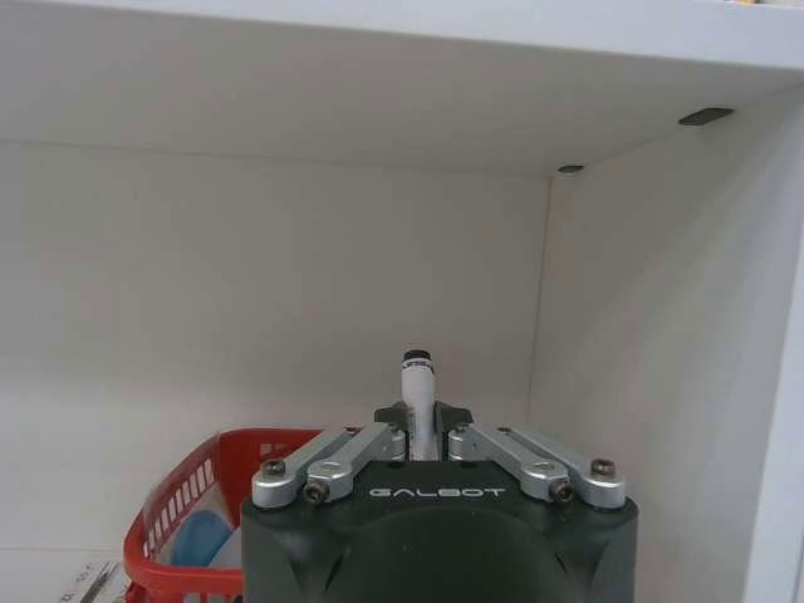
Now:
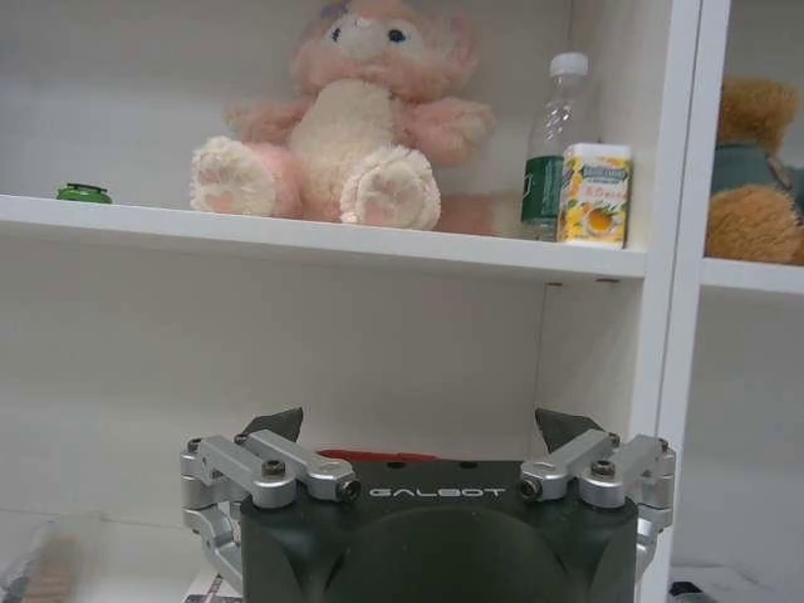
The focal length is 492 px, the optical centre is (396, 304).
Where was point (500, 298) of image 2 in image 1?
[483, 199]
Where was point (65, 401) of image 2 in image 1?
out of view
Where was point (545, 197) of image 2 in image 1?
out of view
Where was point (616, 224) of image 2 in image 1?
out of view
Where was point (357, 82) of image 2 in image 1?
out of view
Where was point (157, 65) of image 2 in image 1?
out of view
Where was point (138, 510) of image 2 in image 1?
out of view
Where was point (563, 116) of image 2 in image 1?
out of view
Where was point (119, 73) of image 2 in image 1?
out of view
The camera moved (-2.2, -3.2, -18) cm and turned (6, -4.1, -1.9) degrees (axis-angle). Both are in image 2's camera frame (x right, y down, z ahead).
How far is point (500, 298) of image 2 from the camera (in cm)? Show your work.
In image 1: (483, 199)
Lens distortion: small
With the camera's turn undone = (483, 199) rotated by (-6, 4.1, 1.9) degrees = (521, 254)
Parallax in y = 254 − 298 = -44 px
Pixels from centre = 254 − 304 = -50 px
Depth = (focal length × move down − pixels from centre × move ahead) / parallax = (492 × (-3.2) − (-50) × (-18)) / (-44) = (-1574.4 − 900) / (-44) = -2474.4 / (-44) = 56.2 cm
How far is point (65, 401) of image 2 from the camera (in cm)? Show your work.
In image 1: out of view, so can't triangulate
Estimated depth ≈ 57.2 cm
